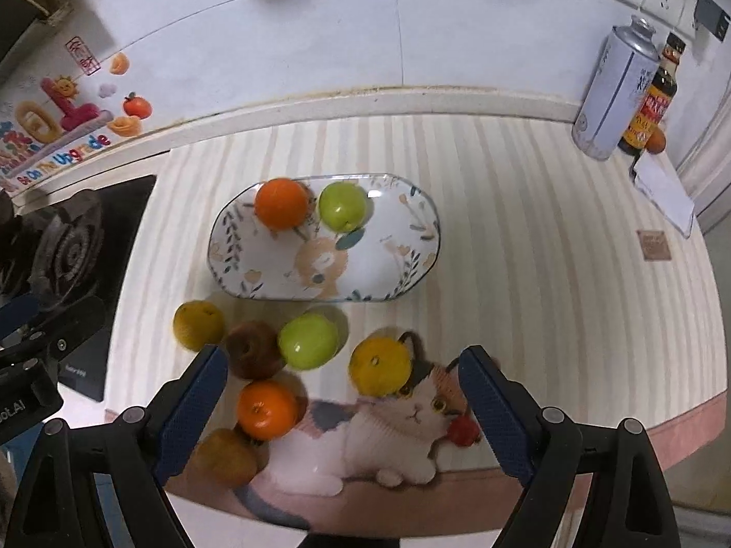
Suppose the brownish fruit @ (226, 458) stays put and the green apple gets nudged away from it. Seen from the camera, does the green apple slide right or left?
Answer:
right
If an outpainting tool extended the scene outward past the green apple, away from the brownish fruit @ (226, 458), which border would grow, right or left?
Answer:
right
